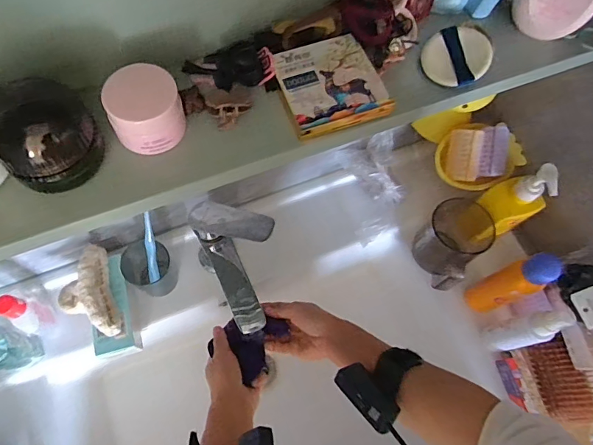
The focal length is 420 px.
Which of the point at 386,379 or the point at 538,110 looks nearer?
the point at 386,379

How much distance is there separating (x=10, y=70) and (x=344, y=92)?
0.233 meters

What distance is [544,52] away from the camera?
39.4cm

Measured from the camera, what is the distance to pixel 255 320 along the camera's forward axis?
487 millimetres

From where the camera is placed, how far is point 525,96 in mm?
611

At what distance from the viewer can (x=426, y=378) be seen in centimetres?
44.8

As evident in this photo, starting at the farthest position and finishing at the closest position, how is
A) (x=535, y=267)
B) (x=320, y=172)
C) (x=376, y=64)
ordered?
(x=320, y=172) → (x=535, y=267) → (x=376, y=64)

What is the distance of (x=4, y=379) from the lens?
0.536m

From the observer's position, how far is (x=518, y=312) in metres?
0.630

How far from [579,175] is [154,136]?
55.3cm

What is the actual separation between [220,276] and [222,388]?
0.134 m

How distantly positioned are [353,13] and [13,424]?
613 mm

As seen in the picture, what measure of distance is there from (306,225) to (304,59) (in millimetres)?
393

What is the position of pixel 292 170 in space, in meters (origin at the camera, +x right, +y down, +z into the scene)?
(-0.006, -0.081, 0.660)

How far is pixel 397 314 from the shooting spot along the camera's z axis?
0.677 meters

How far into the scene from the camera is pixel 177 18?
0.308 m

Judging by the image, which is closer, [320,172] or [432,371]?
[432,371]

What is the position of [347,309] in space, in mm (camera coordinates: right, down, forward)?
(83, 144, 701)

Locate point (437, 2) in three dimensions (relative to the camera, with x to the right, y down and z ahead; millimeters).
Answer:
(123, -192, 377)

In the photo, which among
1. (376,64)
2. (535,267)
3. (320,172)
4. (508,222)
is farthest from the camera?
(320,172)

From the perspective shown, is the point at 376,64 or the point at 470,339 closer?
the point at 376,64

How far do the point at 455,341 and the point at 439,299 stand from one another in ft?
0.210

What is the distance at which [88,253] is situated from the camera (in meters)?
0.525
